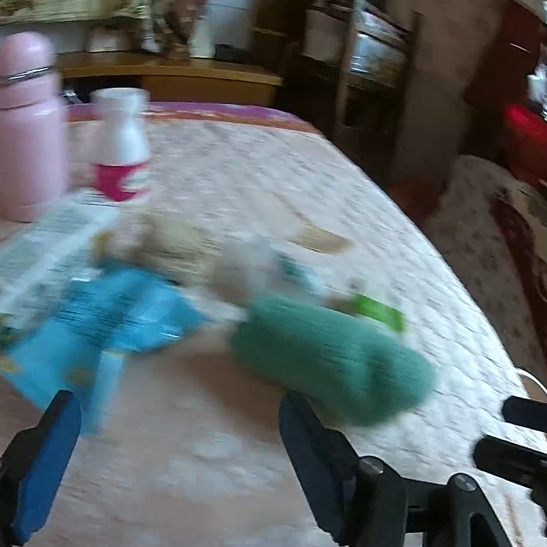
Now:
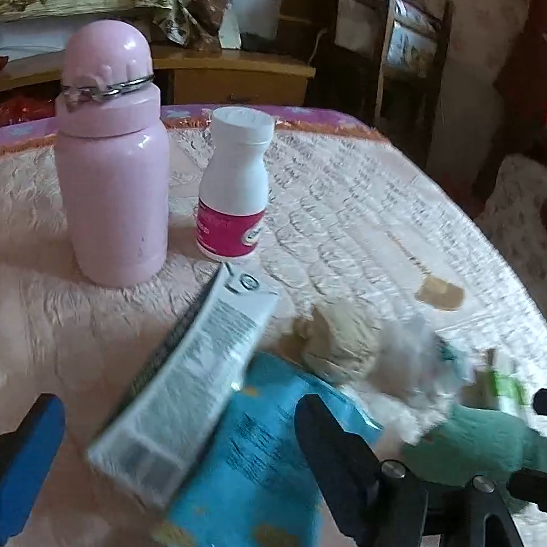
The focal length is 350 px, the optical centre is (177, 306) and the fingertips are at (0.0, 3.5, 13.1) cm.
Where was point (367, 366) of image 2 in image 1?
[199, 269]
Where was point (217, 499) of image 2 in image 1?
[45, 342]
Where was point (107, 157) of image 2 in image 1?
[16, 122]
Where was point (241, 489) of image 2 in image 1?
[61, 335]
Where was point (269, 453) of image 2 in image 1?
[98, 319]
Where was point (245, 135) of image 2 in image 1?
[117, 104]
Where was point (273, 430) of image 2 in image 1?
[107, 305]
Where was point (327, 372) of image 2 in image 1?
[159, 269]
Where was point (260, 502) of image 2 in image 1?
[76, 349]
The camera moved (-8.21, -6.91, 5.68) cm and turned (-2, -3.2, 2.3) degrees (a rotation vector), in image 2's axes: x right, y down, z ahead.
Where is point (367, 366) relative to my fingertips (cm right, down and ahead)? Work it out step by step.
Match in image 1: (199, 269)
Lens distortion: too large to triangulate
Depth ≈ 16.9 cm
Right of the camera ≈ 10.4 cm
Down from the camera ≈ 3.3 cm
From the fingertips = (right, down, depth) - fingertips = (10.4, 3.3, 16.9) - (0.0, 3.5, 13.1) = (10.4, -0.2, 3.8) cm
Between the fingers? no
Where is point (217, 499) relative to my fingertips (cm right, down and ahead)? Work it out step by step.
Match in image 1: (45, 342)
Lens distortion: too large to triangulate
Depth ≈ 14.0 cm
Right of the camera ≈ 1.8 cm
Down from the camera ≈ 8.7 cm
From the fingertips = (right, down, depth) - fingertips = (1.8, 8.7, 14.0) - (0.0, 3.5, 13.1) = (1.8, 5.2, 0.9) cm
Between the fingers? no
